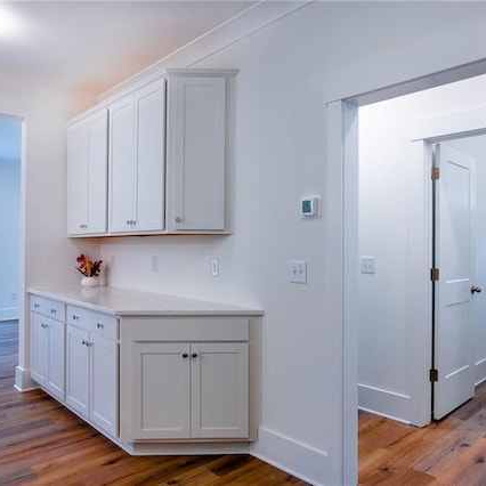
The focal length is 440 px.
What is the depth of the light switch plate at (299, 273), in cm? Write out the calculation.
Opposite edges: (298, 260), (298, 283)
True size ~ 12.6 cm
Size in the image = 283 - 260 = 23 px
Distance from the camera = focal length * true size / size in the image = 440 * 12.6 / 23 = 241.0 cm
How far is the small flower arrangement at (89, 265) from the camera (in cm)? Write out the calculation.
Opposite edges: (76, 262), (102, 262)
True size ~ 23.0 cm
Size in the image = 102 - 76 = 26 px
Distance from the camera = focal length * true size / size in the image = 440 * 23.0 / 26 = 389.2 cm
